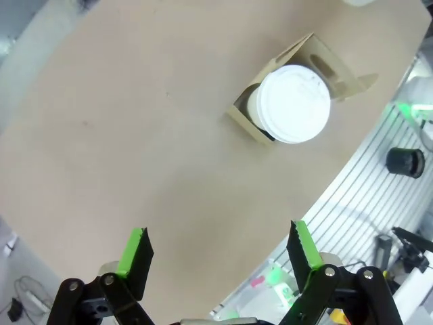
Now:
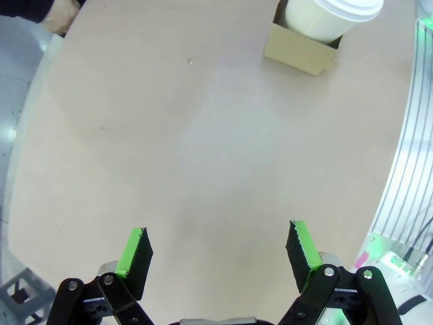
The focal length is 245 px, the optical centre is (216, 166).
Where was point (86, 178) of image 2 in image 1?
[62, 157]
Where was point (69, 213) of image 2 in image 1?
[41, 179]
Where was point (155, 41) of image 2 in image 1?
[147, 66]
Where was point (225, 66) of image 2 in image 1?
[193, 110]
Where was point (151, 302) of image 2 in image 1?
[87, 263]
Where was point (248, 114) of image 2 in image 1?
[196, 153]
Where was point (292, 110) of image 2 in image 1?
[230, 161]
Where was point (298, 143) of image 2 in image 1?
[225, 186]
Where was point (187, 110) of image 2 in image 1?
[152, 135]
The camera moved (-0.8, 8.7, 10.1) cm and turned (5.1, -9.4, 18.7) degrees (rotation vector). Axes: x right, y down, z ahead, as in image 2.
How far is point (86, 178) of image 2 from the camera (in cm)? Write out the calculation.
In image 1: (62, 157)
Lens distortion: too large to triangulate
Estimated depth ≈ 34.6 cm
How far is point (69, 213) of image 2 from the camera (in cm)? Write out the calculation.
In image 1: (41, 179)
Lens distortion: too large to triangulate
Estimated depth ≈ 34.9 cm
